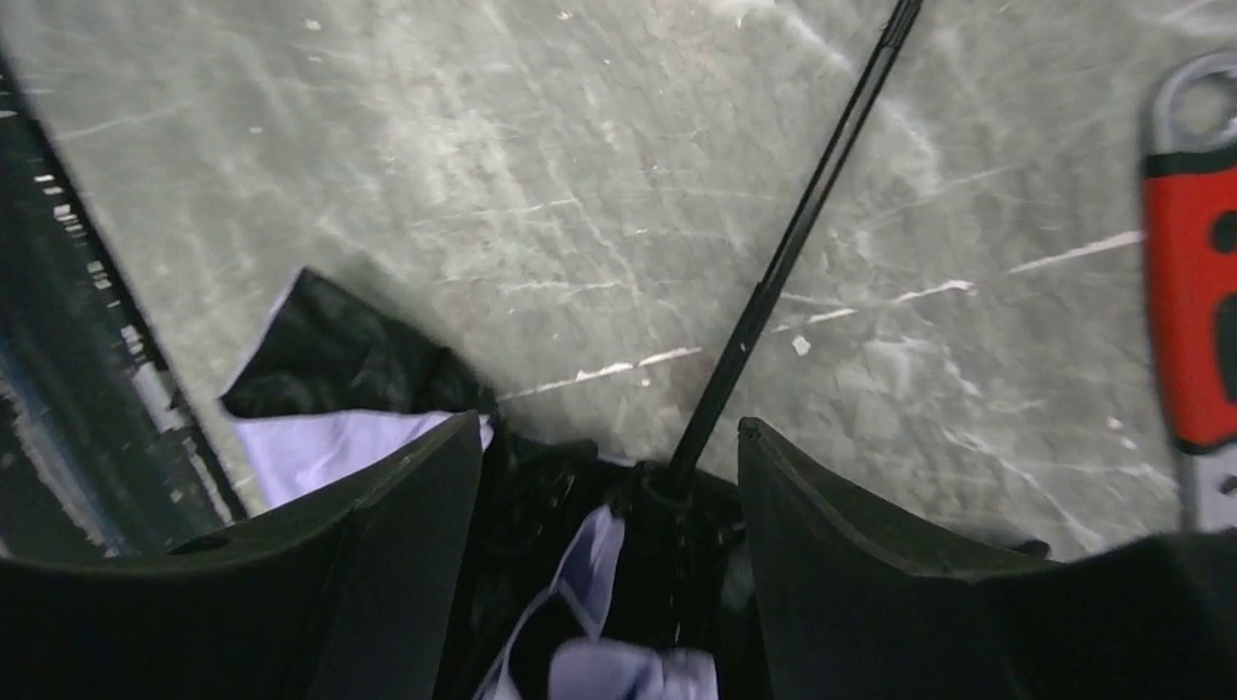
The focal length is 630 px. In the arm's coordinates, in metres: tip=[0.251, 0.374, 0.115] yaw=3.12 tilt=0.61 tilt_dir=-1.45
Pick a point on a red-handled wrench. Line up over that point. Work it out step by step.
Red-handled wrench: pixel (1196, 290)
Spot straight below the gripper: (642, 328)
Error right in the image ~ 0.185 m
Error up in the image ~ 0.020 m
Image right, in the arm's axes = (cos(yaw), sin(yaw)) = (cos(3.12), sin(3.12)) = (-1.000, 0.022)
Image up, in the arm's axes = (-sin(yaw), cos(yaw)) = (-0.022, -1.000)
Move = error right * image right + error up * image up = 0.185 * (-1.000, 0.022) + 0.020 * (-0.022, -1.000) = (-0.185, -0.016) m
New position = tip + move = (0.251, 0.374) + (-0.185, -0.016) = (0.066, 0.358) m
Distance to move = sqrt((-0.185)**2 + (-0.016)**2) = 0.186 m
Lined up before the move (within 0.02 m)? 0.186 >= 0.02, so no
